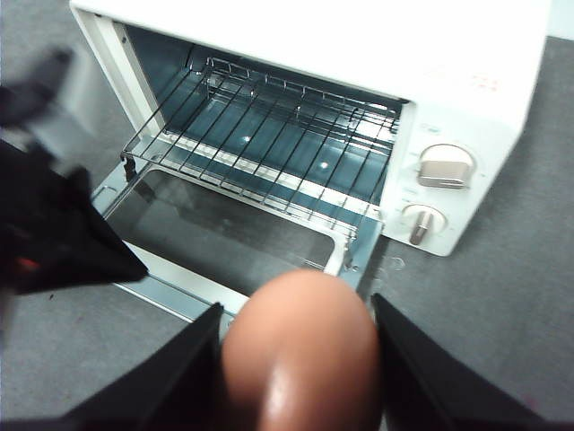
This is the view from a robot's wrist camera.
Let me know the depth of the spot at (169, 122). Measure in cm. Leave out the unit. 45.9
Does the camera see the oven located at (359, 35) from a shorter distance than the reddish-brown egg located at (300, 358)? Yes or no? No
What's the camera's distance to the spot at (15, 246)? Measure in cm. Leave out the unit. 19.8
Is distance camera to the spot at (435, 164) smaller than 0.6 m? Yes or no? Yes
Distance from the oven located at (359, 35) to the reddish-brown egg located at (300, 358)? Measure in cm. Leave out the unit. 26.5
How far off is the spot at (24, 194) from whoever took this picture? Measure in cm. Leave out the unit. 20.3
